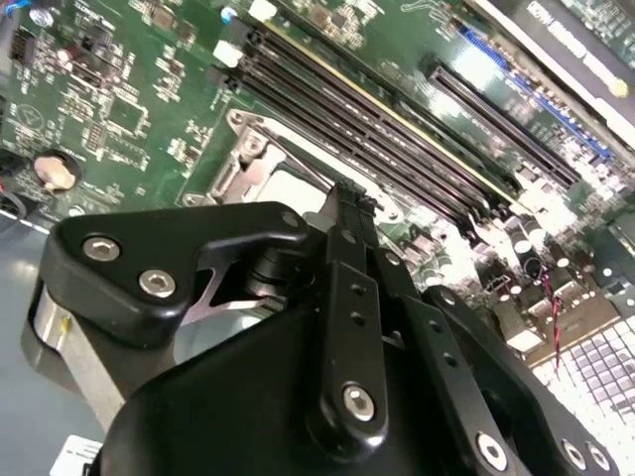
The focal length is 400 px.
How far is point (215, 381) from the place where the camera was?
0.062 meters

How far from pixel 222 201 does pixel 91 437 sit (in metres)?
0.123

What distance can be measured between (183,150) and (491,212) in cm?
15.7

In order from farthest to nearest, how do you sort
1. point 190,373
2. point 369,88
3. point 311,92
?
point 311,92
point 369,88
point 190,373

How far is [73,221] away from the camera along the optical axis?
7.5 cm

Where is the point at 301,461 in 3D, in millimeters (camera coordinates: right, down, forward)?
(-2, 33, 57)

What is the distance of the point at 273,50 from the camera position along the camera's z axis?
160 millimetres

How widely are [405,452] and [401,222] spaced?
158 mm

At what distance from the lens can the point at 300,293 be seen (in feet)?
0.349

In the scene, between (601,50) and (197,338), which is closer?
(601,50)

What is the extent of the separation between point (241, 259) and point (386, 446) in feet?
0.188

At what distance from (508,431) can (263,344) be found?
2.30 inches

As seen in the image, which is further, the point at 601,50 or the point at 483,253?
the point at 483,253

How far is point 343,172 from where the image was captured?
0.195 m

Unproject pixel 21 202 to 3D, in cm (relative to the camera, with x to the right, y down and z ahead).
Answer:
(-15.5, -1.7, 20.5)

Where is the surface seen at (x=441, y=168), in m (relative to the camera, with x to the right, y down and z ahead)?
(0.061, -0.033, 0.190)

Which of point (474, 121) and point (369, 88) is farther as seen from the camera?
point (474, 121)

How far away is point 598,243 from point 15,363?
297 millimetres

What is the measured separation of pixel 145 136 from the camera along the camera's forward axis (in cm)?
19.2

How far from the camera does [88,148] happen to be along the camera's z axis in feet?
0.651

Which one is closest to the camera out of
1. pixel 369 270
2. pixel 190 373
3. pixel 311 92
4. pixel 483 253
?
pixel 190 373

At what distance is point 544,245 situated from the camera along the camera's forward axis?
21.7 cm

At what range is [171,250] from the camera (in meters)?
0.081
